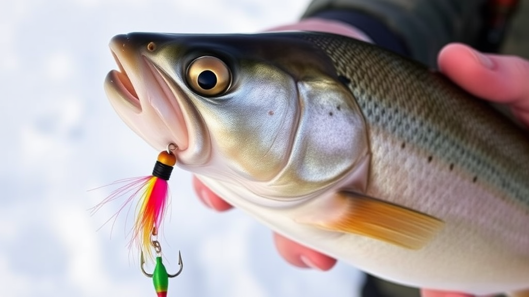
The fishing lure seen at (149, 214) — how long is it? roughly 6.3 cm
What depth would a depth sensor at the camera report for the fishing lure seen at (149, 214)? roughly 32.0 cm
